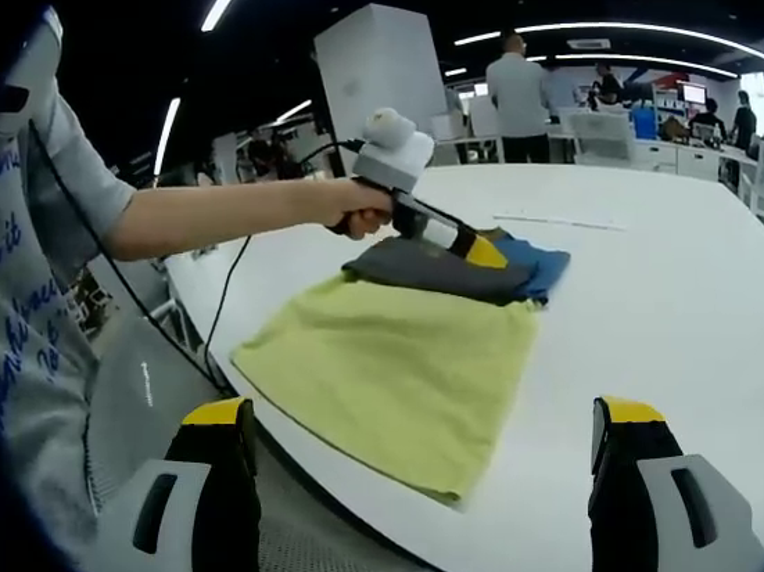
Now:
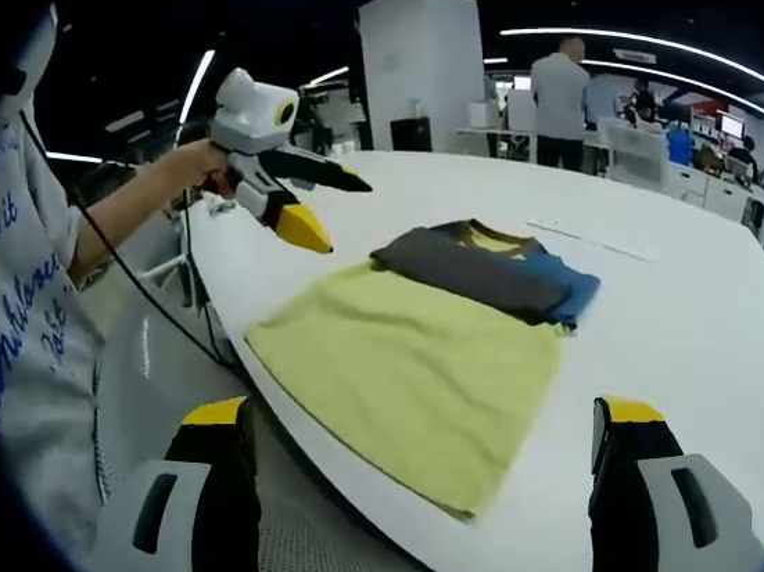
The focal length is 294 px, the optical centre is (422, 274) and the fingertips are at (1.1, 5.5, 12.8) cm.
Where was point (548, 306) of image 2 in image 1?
[516, 286]
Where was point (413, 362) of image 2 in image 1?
[390, 358]
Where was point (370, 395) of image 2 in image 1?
[350, 394]
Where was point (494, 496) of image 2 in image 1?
[478, 476]
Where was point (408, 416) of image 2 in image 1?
[386, 408]
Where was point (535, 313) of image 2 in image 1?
[505, 294]
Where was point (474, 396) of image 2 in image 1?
[451, 381]
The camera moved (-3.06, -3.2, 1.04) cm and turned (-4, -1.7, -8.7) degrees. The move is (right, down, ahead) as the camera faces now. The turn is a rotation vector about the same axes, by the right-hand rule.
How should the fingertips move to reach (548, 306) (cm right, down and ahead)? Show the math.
Same point in image 1: (516, 286)
Lens distortion: too large to triangulate
Depth by eye ≈ 35.0 cm
Right of the camera ≈ 16.1 cm
Down from the camera ≈ 4.1 cm
From the fingertips = (right, down, depth) - fingertips = (16.1, 4.1, 35.0) - (1.1, 5.5, 12.8) = (15.0, -1.4, 22.2) cm
Between the fingers? no
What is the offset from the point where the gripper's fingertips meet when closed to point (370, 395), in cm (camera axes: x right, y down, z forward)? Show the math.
Same point in image 1: (350, 394)
Lens distortion: small
With the camera's turn undone = (350, 394) rotated by (4, 1.7, 8.7) degrees = (346, 359)
Shift in y = 359 - 395 = -36 px
Pixels from centre = 359 - 274 = 85 px
Depth = (focal length · move down - pixels from centre · move ahead) / shift = (294 · (-3.2) - 85 · 1.04) / (-36) = (-940.8 - 88.4) / (-36) = -1029.2 / (-36) = 28.6 cm
Right of the camera ≈ -5.4 cm
Down from the camera ≈ 12.6 cm
From the fingertips = (right, down, depth) - fingertips = (-5.4, 12.6, 28.6) - (1.1, 5.5, 12.8) = (-6.5, 7.1, 15.8) cm
Between the fingers? no
